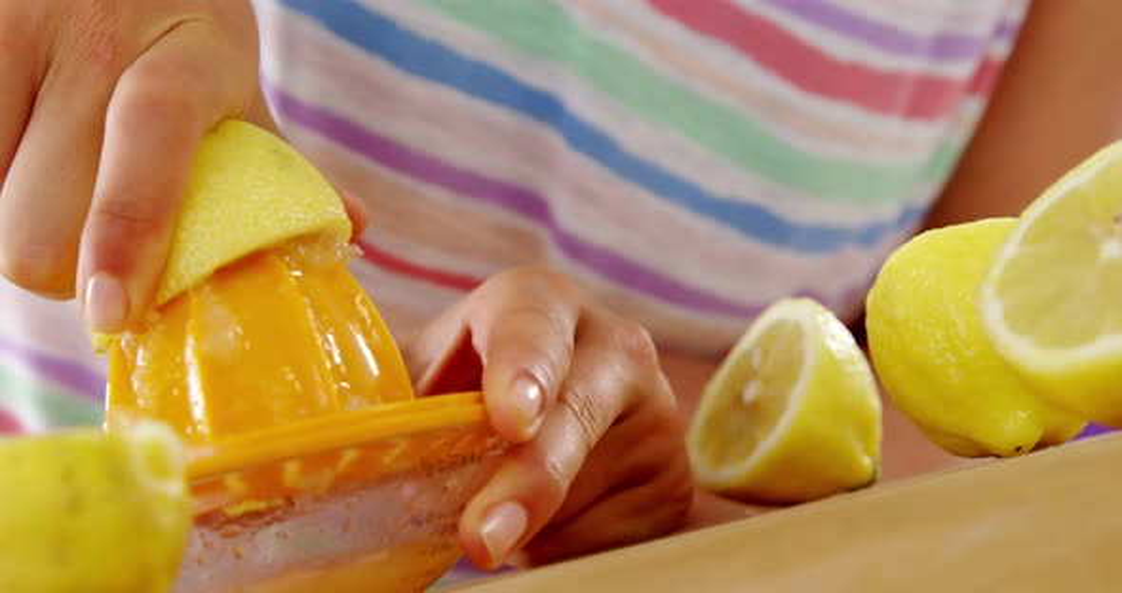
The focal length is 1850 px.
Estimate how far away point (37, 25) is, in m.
0.48
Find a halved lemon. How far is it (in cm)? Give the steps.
Pixel: (244, 208)
Edge pixels: (92, 337), (309, 162)
Size in the image = √((309 − 92)² + (337 − 162)²) = 279 px
True size ≈ 6.3 cm
Depth = focal length × true size / size in the image = 1850 × 6.3 / 279 = 41.8 cm
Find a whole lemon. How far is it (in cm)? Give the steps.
Pixel: (953, 348)
Edge pixels: (908, 242), (1001, 455)
Size in the image = √((1001 − 908)² + (455 − 242)²) = 232 px
True size ≈ 5.7 cm
Depth = focal length × true size / size in the image = 1850 × 5.7 / 232 = 45.5 cm
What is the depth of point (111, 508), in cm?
29.0
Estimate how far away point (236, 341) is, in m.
0.40
